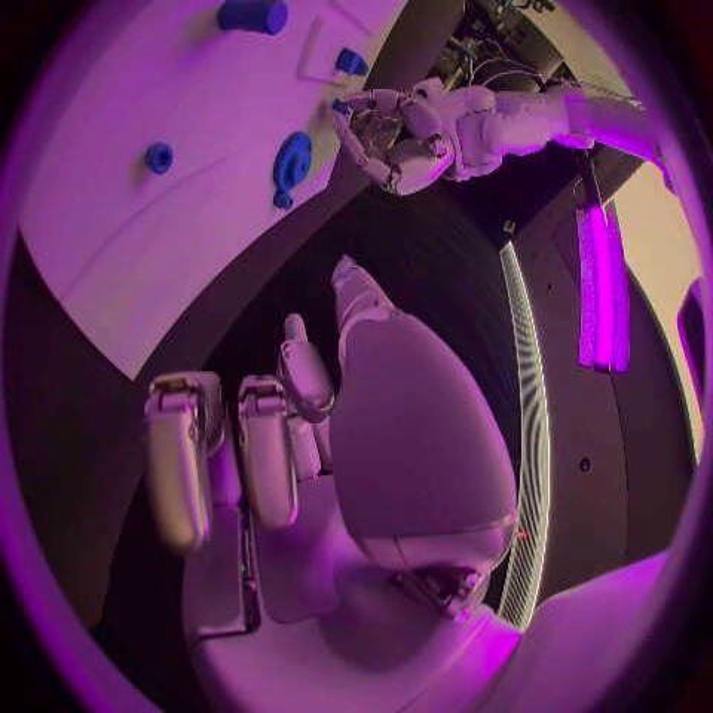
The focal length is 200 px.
The surface at column 334, row 155 nearer to the lens than the surface at column 201, row 177? No.
Can you tell how far the surface at column 217, row 282 is from the camera? Around 21 centimetres.
Measure the surface at column 334, row 155 to the surface at column 330, row 134, straight line. Around 6 centimetres.
